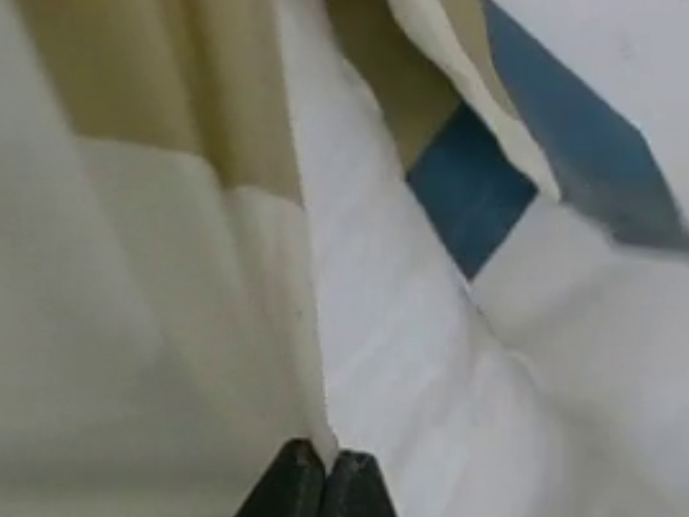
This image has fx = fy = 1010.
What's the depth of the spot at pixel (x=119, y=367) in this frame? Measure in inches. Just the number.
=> 11.2
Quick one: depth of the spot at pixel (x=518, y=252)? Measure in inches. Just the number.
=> 16.6
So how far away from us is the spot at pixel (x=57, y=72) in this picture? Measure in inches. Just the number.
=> 10.4
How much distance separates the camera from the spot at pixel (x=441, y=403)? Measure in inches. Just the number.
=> 13.3
